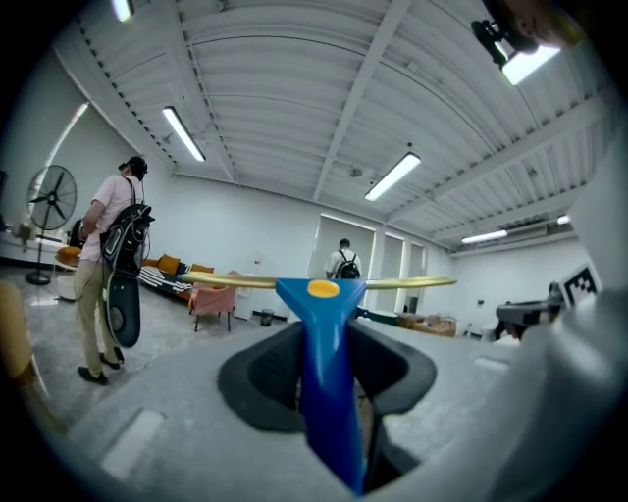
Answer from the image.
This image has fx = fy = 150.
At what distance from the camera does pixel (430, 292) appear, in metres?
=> about 3.81 meters
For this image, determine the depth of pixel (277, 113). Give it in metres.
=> about 1.41 meters
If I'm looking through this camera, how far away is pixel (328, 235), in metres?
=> about 3.46 meters
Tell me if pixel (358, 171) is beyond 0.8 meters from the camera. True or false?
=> true
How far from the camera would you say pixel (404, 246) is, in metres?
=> about 3.95 meters
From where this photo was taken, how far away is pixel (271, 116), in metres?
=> about 1.45 meters
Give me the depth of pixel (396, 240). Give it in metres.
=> about 3.96 meters
